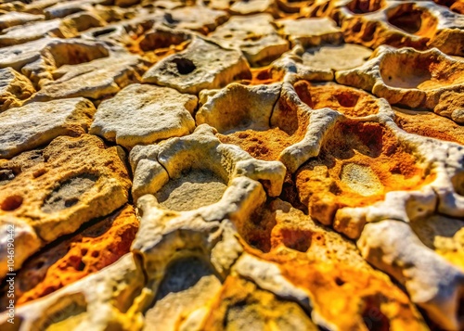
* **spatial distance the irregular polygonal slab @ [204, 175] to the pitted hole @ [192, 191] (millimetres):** 20
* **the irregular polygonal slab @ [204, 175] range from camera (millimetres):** 320
